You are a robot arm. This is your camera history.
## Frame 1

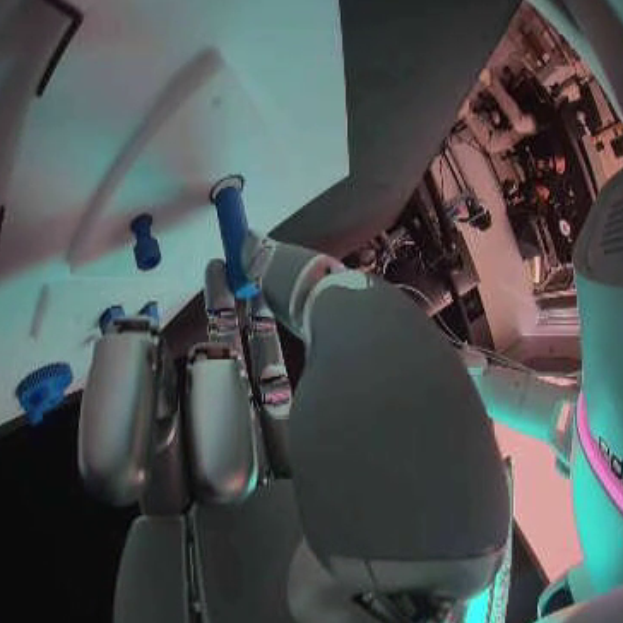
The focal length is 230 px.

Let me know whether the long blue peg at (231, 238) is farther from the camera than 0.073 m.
yes
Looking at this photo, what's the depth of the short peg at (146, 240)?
0.096 m
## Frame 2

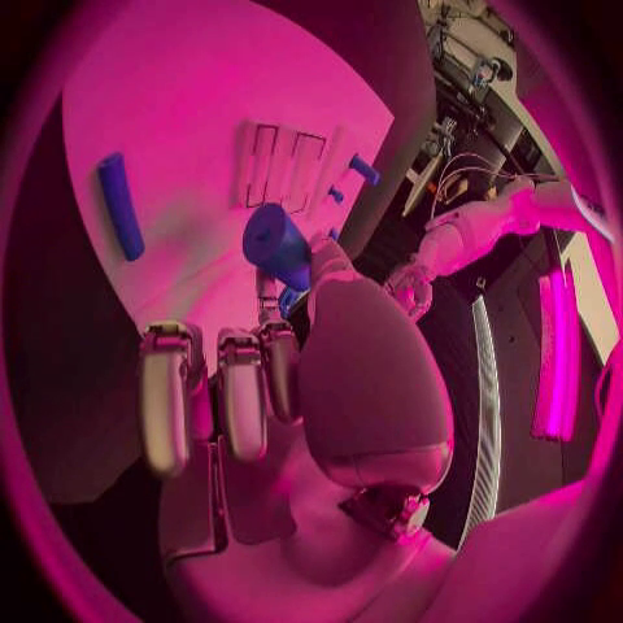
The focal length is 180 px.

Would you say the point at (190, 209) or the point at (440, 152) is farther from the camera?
the point at (440, 152)
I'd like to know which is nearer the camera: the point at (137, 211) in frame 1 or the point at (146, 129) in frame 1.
the point at (146, 129) in frame 1
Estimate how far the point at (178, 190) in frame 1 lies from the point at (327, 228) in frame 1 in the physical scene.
0.261 m
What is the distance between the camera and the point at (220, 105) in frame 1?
0.081 m
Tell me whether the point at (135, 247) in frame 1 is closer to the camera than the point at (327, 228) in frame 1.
yes
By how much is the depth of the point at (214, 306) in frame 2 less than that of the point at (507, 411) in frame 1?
0.125 m
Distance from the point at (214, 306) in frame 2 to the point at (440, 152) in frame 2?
1.785 m
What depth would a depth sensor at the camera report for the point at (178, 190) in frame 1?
0.102 m
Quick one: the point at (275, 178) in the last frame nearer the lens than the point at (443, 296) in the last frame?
yes
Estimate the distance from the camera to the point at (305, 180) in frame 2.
0.158 m
